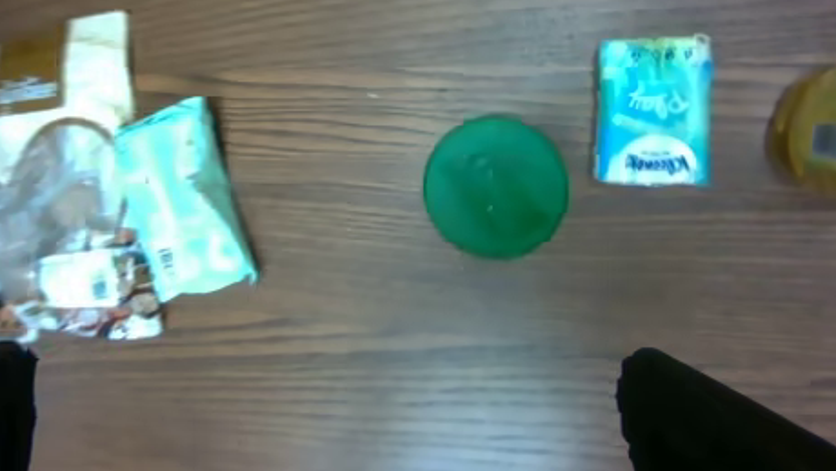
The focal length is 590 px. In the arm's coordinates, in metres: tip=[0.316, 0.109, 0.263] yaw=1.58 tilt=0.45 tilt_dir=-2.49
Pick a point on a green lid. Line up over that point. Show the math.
Green lid: pixel (495, 173)
Going straight down, the gripper lands at: (455, 207)
Gap right in the picture ≈ 0.017 m
Gap up in the picture ≈ 0.016 m
Picture right, in the arm's axes = (cos(yaw), sin(yaw)) = (cos(1.58), sin(1.58)) = (-0.009, 1.000)
Picture up, in the arm's axes = (-sin(yaw), cos(yaw)) = (-1.000, -0.009)
Move = gap right * picture right + gap up * picture up = 0.017 * (-0.009, 1.000) + 0.016 * (-1.000, -0.009) = (-0.016, 0.017) m
Target = tip + move = (0.316, 0.109) + (-0.016, 0.017) = (0.300, 0.126) m
Distance to move = sqrt((-0.016)^2 + 0.017^2) = 0.023 m
Lined up before the move (within 0.02 m)? 0.023 >= 0.02, so no
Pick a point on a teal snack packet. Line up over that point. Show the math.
Teal snack packet: pixel (656, 71)
Going straight down, the gripper lands at: (455, 207)
Gap right in the picture ≈ 0.092 m
Gap up in the picture ≈ 0.064 m
Picture right, in the arm's axes = (cos(yaw), sin(yaw)) = (cos(1.58), sin(1.58)) = (-0.009, 1.000)
Picture up, in the arm's axes = (-sin(yaw), cos(yaw)) = (-1.000, -0.009)
Move = gap right * picture right + gap up * picture up = 0.092 * (-0.009, 1.000) + 0.064 * (-1.000, -0.009) = (-0.065, 0.091) m
Target = tip + move = (0.316, 0.109) + (-0.065, 0.091) = (0.251, 0.200) m
Distance to move = sqrt((-0.065)^2 + 0.091^2) = 0.112 m
Lined up before the move (within 0.02 m)? 0.112 >= 0.02, so no
